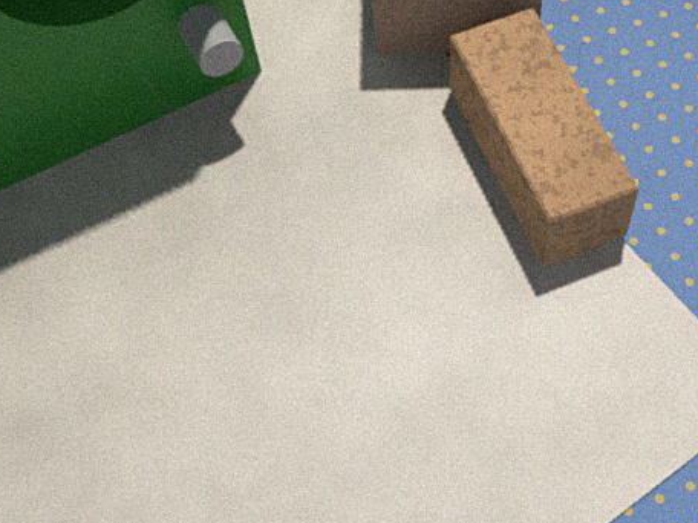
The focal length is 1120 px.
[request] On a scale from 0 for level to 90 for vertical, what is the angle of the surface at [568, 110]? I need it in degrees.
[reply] 0
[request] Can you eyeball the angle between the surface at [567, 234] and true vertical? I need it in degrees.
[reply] 0
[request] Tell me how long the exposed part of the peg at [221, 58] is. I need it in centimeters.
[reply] 1.4
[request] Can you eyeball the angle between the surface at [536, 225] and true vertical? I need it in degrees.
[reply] 0
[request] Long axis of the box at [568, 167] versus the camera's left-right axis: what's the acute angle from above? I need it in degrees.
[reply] 69
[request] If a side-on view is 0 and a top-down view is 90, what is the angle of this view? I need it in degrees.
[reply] 62
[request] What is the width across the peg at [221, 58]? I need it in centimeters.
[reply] 1.2
